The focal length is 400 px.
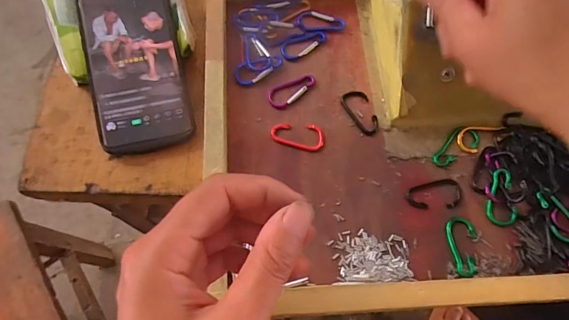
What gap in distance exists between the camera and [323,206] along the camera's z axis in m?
0.313

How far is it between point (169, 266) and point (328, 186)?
0.180 metres

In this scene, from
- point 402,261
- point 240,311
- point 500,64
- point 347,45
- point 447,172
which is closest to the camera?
point 240,311

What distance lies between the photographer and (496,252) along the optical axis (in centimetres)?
30.3

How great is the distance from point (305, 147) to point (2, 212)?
432mm

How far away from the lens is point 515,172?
0.323 m

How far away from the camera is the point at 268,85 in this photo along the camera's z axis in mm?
356

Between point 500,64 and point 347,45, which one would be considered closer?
point 500,64

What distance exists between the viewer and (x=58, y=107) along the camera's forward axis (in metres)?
0.363

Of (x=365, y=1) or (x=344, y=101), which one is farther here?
(x=365, y=1)

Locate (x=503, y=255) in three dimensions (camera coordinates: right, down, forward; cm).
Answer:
(16.4, 7.1, 30.2)

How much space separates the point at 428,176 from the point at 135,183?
0.786ft

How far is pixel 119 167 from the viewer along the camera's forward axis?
13.35 inches

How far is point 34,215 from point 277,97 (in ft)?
2.278

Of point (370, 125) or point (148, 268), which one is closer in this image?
point (148, 268)

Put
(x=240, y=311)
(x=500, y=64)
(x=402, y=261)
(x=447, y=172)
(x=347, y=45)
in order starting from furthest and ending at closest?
(x=347, y=45) > (x=447, y=172) > (x=402, y=261) > (x=500, y=64) > (x=240, y=311)

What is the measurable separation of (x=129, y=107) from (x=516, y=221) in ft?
1.062

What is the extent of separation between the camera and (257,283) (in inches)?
6.31

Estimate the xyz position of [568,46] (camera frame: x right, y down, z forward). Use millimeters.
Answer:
(131, -53, 187)

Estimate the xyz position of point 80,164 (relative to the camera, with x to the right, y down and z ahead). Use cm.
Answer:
(-17.0, 0.3, 33.7)

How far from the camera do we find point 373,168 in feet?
1.074

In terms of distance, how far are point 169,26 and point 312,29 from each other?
130 mm

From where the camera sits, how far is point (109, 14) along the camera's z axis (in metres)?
0.353
